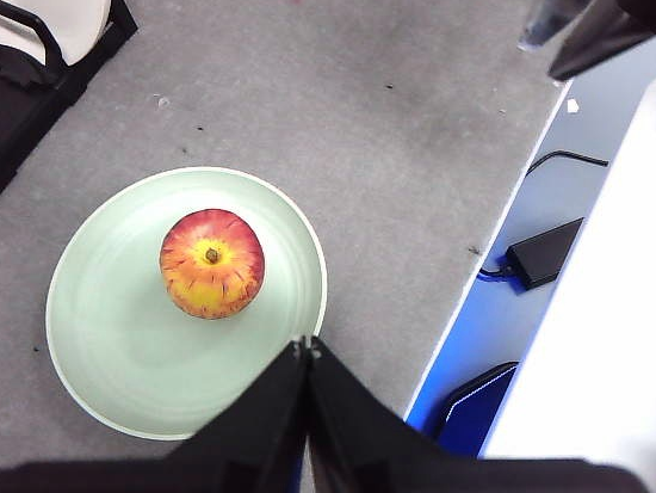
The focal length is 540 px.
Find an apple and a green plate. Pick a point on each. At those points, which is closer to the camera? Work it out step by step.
Apple: pixel (210, 256), depth: about 33.4 cm
Green plate: pixel (149, 369), depth: about 38.3 cm
Depths: 33.4 < 38.3
Answer: apple
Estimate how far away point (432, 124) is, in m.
0.441
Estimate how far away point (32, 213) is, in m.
0.448
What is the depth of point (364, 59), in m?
0.474
